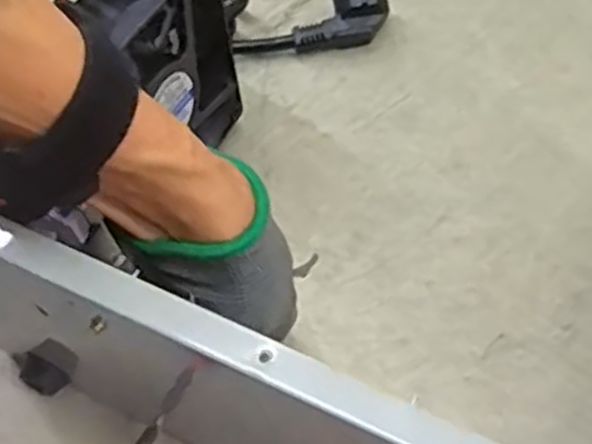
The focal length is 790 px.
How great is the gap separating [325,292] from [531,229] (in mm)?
128

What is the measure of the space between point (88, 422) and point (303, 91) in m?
0.256

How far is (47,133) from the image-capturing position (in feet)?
0.862

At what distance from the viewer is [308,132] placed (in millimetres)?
518

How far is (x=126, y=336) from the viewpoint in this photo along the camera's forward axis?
1.354 ft

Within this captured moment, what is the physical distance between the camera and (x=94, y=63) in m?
0.260

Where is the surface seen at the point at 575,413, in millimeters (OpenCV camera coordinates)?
(147, 100, 394)

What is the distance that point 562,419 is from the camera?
392mm

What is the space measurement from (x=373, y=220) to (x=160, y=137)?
0.718 ft

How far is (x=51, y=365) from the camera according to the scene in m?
0.408

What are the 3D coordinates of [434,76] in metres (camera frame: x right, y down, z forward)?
(0.094, -0.095, 0.534)

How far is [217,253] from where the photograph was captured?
0.300 metres

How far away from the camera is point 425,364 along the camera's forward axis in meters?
0.415

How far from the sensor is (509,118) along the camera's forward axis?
507 mm

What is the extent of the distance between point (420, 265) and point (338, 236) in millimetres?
52

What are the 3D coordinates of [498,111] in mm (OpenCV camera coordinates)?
(132, -70, 513)

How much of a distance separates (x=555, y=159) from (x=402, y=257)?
11.9 centimetres

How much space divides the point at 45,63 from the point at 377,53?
13.28 inches
